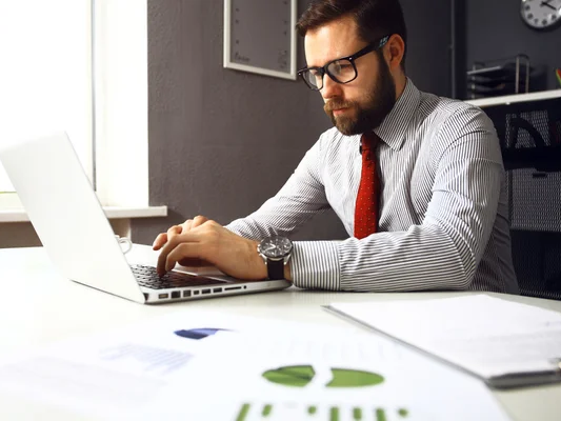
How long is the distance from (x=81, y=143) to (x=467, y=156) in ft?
5.63

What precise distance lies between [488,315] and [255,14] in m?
2.22

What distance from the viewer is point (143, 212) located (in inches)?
86.1

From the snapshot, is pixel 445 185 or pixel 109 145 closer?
pixel 445 185

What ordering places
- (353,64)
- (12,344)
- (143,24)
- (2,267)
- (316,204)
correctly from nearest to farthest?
(12,344)
(2,267)
(353,64)
(316,204)
(143,24)

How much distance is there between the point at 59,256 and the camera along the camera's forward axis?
945 millimetres

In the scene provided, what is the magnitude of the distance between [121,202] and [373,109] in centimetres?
138

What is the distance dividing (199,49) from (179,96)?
8.9 inches

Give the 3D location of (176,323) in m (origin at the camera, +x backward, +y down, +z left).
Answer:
(-0.63, 0.13, 0.12)

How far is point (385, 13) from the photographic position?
53.8 inches

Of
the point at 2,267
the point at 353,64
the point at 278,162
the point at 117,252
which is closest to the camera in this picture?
the point at 117,252

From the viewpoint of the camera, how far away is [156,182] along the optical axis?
2.27 meters

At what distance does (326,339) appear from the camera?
569 mm

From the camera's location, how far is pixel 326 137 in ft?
5.31

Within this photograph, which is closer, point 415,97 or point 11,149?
point 11,149

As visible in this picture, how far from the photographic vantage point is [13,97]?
214cm

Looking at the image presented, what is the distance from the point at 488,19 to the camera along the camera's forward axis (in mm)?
3607

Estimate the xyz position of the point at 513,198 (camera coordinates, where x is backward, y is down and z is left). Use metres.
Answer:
(-1.35, -0.03, -0.56)

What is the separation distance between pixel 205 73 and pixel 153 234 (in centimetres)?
73

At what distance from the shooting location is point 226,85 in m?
2.49

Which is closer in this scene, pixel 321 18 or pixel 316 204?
pixel 321 18

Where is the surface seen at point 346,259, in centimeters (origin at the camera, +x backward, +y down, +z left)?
(-89, 8, -10)

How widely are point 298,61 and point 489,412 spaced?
254cm
